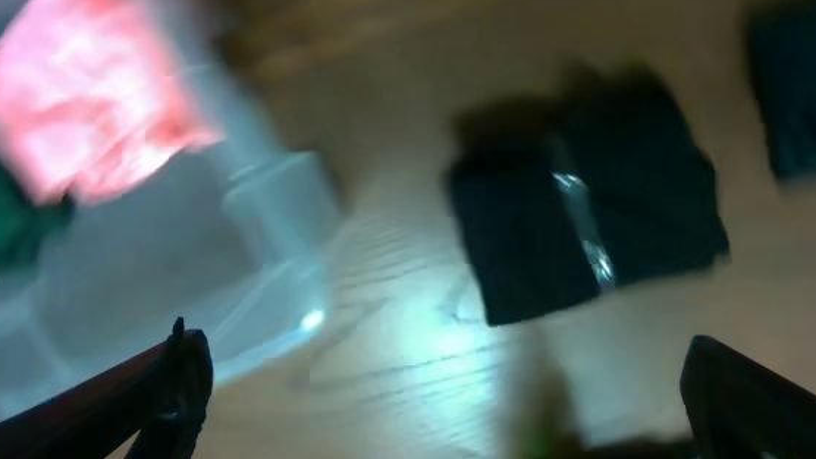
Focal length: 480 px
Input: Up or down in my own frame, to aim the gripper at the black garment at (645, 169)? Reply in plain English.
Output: Shift down.
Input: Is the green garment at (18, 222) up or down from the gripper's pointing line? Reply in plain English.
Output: It's down.
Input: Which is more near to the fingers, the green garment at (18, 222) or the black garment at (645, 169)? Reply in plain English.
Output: The black garment is nearest.
